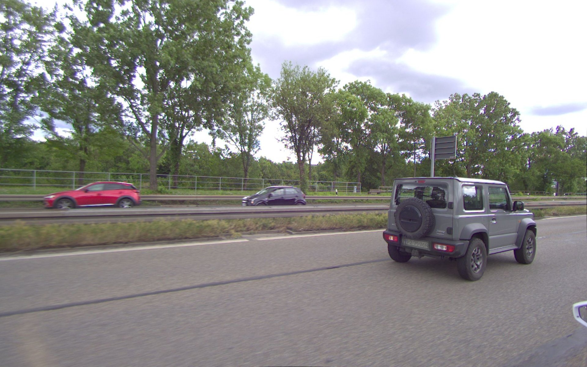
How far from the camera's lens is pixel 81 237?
22.7ft

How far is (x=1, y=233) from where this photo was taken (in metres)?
6.21

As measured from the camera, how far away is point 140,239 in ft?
24.1

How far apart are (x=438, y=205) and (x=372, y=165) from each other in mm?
44008

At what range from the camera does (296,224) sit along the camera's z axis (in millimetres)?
9877

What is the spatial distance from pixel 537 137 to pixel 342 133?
60380 millimetres

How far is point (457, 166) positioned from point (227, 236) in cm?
4966

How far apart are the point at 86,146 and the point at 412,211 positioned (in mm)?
28311

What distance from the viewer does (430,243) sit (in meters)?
4.34

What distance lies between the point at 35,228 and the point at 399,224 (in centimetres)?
808

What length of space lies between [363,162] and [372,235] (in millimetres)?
36514

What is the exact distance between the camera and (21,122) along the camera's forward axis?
73.4ft

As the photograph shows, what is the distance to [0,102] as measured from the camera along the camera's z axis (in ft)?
70.1

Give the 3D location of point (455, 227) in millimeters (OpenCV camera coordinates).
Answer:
(2553, 643, 4791)

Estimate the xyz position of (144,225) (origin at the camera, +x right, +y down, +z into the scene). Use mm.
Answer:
(-3760, 939, 7460)

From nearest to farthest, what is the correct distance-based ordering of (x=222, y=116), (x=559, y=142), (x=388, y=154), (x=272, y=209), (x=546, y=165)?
1. (x=272, y=209)
2. (x=222, y=116)
3. (x=388, y=154)
4. (x=546, y=165)
5. (x=559, y=142)

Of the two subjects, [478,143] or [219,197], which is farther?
[478,143]

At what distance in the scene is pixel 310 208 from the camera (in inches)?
427

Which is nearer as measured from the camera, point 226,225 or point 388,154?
point 226,225

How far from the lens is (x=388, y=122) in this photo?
3755cm

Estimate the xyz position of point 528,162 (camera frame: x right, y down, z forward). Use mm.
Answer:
(53446, -5132, 69227)

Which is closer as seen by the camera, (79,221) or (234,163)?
(79,221)

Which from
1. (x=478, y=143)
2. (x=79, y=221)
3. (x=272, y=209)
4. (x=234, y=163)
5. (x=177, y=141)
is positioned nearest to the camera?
(x=79, y=221)
